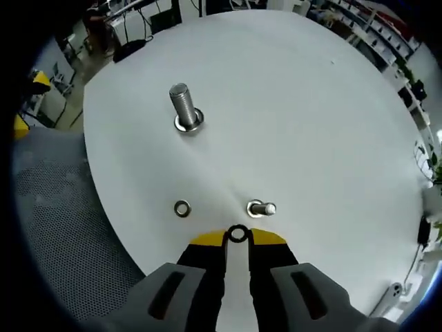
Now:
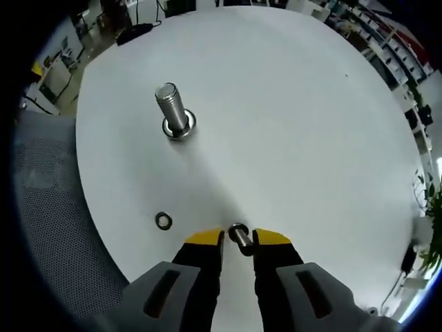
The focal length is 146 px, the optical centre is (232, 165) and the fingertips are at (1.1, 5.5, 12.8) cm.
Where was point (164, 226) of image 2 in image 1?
[183, 213]
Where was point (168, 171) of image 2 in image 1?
[182, 162]
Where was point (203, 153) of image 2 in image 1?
[213, 145]
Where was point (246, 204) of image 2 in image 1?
[257, 189]
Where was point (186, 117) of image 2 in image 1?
[195, 113]
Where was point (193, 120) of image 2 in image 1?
[201, 116]
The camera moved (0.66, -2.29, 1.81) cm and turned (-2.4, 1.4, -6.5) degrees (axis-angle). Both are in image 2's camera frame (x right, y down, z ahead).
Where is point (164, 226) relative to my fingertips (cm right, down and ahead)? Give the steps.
In image 1: (183, 213)
Lens distortion: too large to triangulate
Depth ≈ 13.0 cm
Right of the camera ≈ -7.0 cm
Down from the camera ≈ 6.3 cm
From the fingertips = (right, down, depth) - fingertips = (-7.0, 6.3, 13.0) - (1.1, 5.5, 12.8) = (-8.1, 0.8, 0.2) cm
Between the fingers? no
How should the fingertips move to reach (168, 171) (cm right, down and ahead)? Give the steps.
In image 1: (182, 162)
Lens distortion: small
Corrected for the turn = (182, 162) rotated by (2.4, -1.4, 6.5) degrees = (179, 150)
Shift in y = 150 - 171 = -21 px
Pixels from centre = 150 - 165 = -15 px
Depth = (focal length * move down - pixels from centre * move ahead) / shift = (146 * (-2.29) - (-15) * 1.81) / (-21) = (-334.34 - (-27.15)) / (-21) = -307.19 / (-21) = 14.6 cm
Right of the camera ≈ -6.9 cm
Down from the camera ≈ 0.6 cm
From the fingertips = (right, down, depth) - fingertips = (-6.9, 0.6, 14.6) - (1.1, 5.5, 12.8) = (-8.0, -4.9, 1.8) cm
Between the fingers? no
